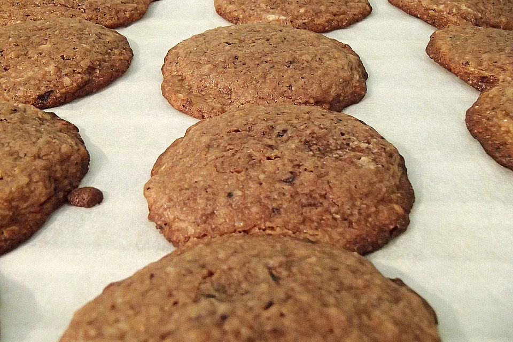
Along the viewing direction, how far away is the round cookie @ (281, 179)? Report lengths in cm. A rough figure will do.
20 cm

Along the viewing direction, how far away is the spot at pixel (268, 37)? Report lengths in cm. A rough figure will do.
26 cm

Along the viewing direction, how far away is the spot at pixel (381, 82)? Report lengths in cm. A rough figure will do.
26 cm

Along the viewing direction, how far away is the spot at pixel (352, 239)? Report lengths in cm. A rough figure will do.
20 cm

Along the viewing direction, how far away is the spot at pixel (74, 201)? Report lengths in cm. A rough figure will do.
21 cm

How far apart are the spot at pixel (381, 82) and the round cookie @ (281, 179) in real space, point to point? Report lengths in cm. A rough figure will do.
8 cm

